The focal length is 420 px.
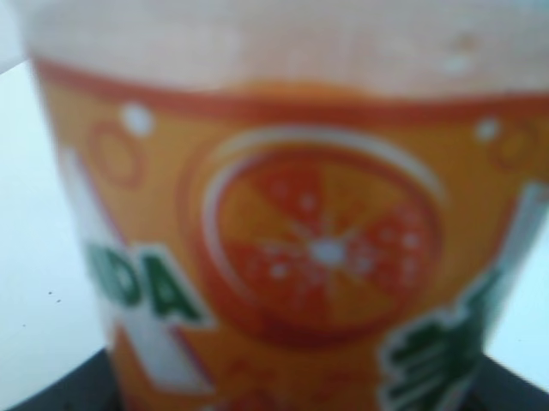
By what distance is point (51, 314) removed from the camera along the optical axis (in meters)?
0.236

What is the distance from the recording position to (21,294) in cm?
24.7

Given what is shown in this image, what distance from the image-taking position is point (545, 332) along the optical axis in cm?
23.5

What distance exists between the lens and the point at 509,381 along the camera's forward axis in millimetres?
73

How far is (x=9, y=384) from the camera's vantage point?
20.1cm

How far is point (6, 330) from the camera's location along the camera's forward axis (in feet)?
0.742

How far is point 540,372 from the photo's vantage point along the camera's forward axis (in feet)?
0.702

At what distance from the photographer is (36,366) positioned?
21.0 cm

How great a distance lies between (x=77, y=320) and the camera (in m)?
0.233
